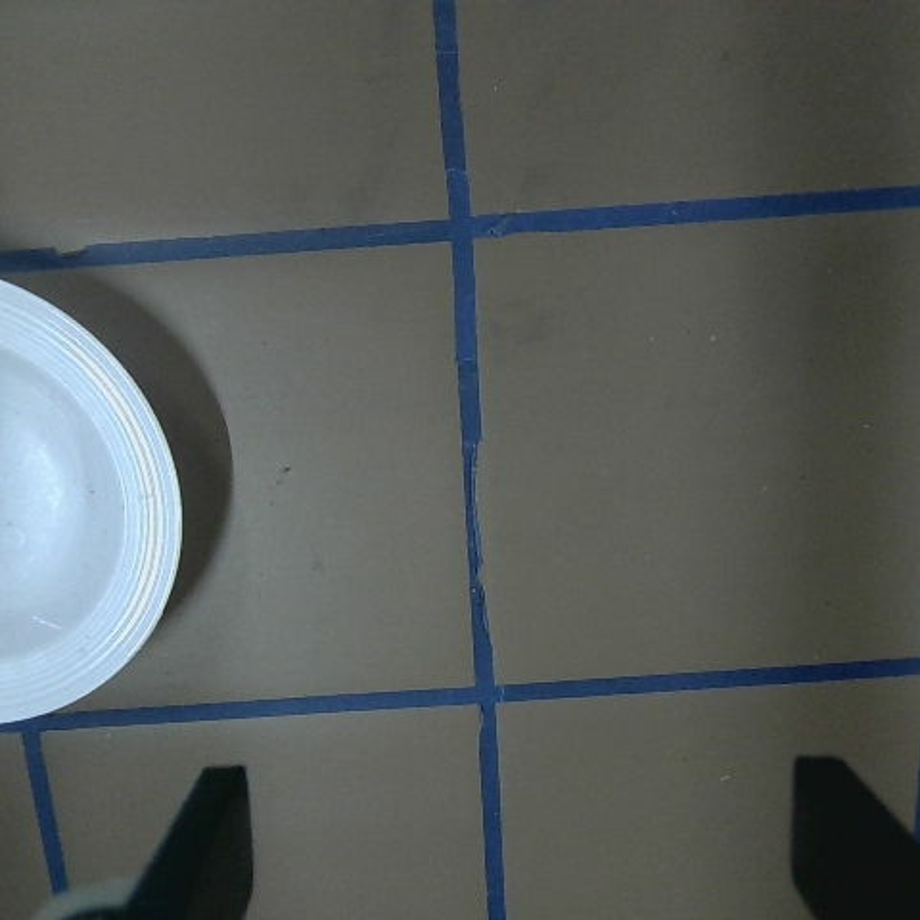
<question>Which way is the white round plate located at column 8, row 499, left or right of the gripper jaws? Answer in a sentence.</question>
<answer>Relative to my fingers, the white round plate located at column 8, row 499 is on my left.</answer>
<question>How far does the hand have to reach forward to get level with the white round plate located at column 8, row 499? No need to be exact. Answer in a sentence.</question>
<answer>Only counting the approach direction, the white round plate located at column 8, row 499 is forward of the fingertip plane by 11 in.</answer>
